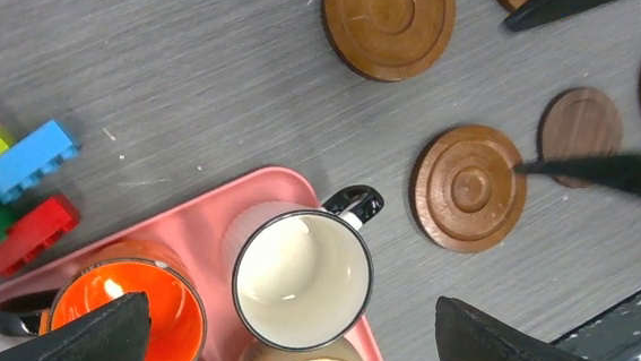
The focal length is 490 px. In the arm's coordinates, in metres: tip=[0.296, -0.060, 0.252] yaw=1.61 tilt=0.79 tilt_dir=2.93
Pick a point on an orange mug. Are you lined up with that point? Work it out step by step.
Orange mug: pixel (137, 267)
Where the gripper would land, going straight down: (221, 231)
Error right in the picture ≈ -0.057 m
Error up in the picture ≈ -0.014 m
Picture right, in the arm's axes = (cos(yaw), sin(yaw)) = (cos(1.61), sin(1.61)) = (-0.039, 0.999)
Picture up, in the arm's axes = (-sin(yaw), cos(yaw)) = (-0.999, -0.039)
Move = error right × picture right + error up × picture up = -0.057 × (-0.039, 0.999) + (-0.014) × (-0.999, -0.039) = (0.016, -0.056) m
New position = tip + move = (0.296, -0.060) + (0.016, -0.056) = (0.312, -0.116) m
Length of the move = √(0.016² + (-0.056)²) = 0.058 m
Lined up (within 0.02 m)? 0.058 ≥ 0.02, so no
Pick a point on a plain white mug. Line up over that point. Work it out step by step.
Plain white mug: pixel (296, 250)
Where the gripper would land, going straight down: (221, 231)
Error right in the picture ≈ 0.058 m
Error up in the picture ≈ -0.015 m
Picture right, in the arm's axes = (cos(yaw), sin(yaw)) = (cos(1.61), sin(1.61)) = (-0.039, 0.999)
Picture up, in the arm's axes = (-sin(yaw), cos(yaw)) = (-0.999, -0.039)
Move = error right × picture right + error up × picture up = 0.058 × (-0.039, 0.999) + (-0.015) × (-0.999, -0.039) = (0.013, 0.059) m
New position = tip + move = (0.296, -0.060) + (0.013, 0.059) = (0.309, -0.001) m
Length of the move = √(0.013² + 0.059²) = 0.060 m
Lined up to begin with (within 0.02 m)? 0.060 ≥ 0.02, so no
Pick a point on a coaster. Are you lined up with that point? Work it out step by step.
Coaster: pixel (387, 5)
Where the gripper would land, going straight down: (221, 231)
Error right in the picture ≈ 0.130 m
Error up in the picture ≈ 0.176 m
Picture right, in the arm's axes = (cos(yaw), sin(yaw)) = (cos(1.61), sin(1.61)) = (-0.039, 0.999)
Picture up, in the arm's axes = (-sin(yaw), cos(yaw)) = (-0.999, -0.039)
Move = error right × picture right + error up × picture up = 0.130 × (-0.039, 0.999) + 0.176 × (-0.999, -0.039) = (-0.181, 0.123) m
New position = tip + move = (0.296, -0.060) + (-0.181, 0.123) = (0.115, 0.063) m
Length of the move = √((-0.181)² + 0.123²) = 0.219 m
Lined up (within 0.02 m)? 0.219 ≥ 0.02, so no
